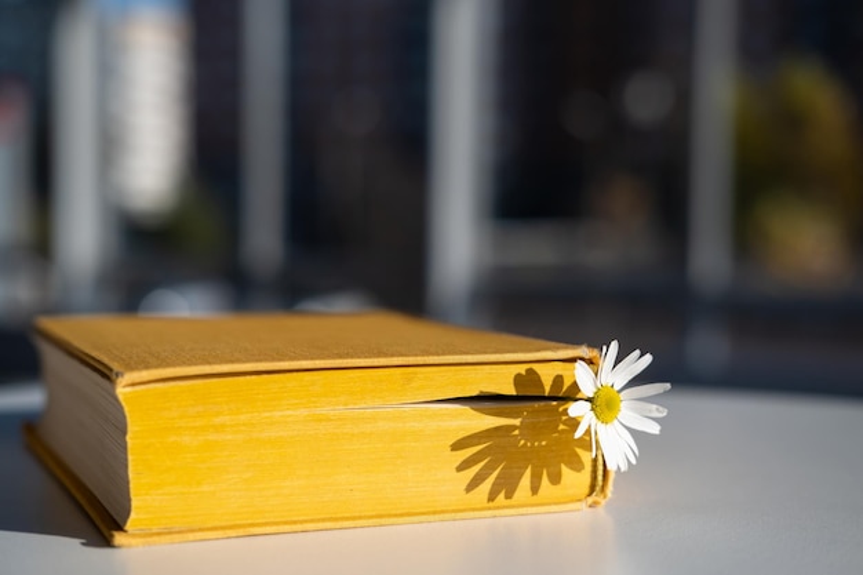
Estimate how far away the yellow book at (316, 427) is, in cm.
55.8
